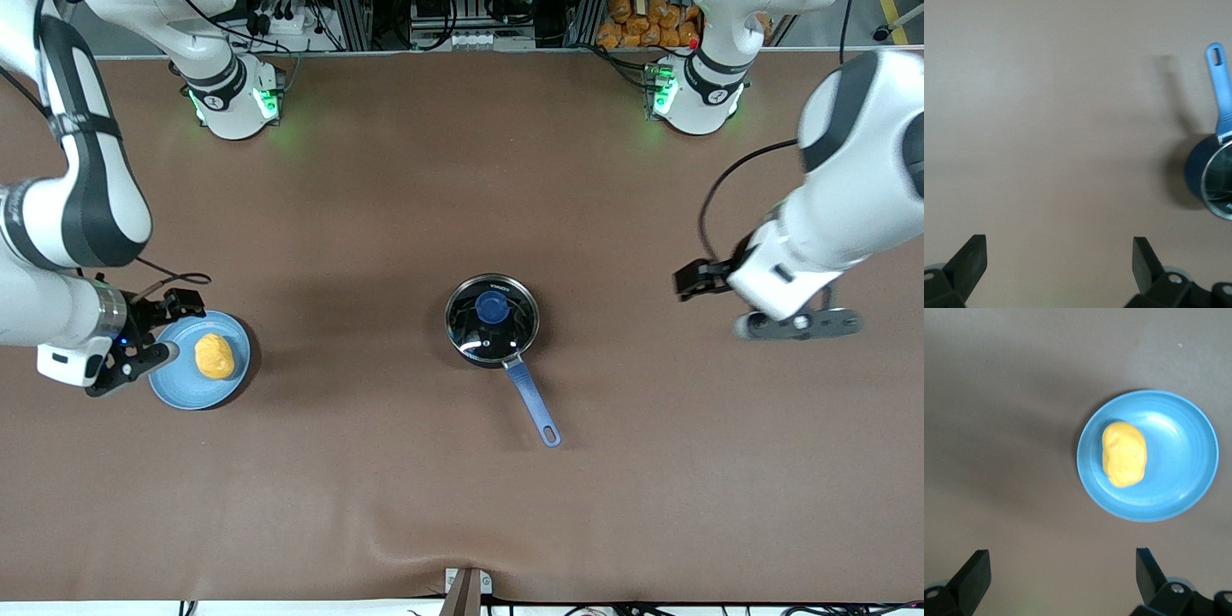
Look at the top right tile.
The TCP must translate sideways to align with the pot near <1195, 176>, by 249 millimetres right.
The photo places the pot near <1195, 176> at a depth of 493 millimetres.
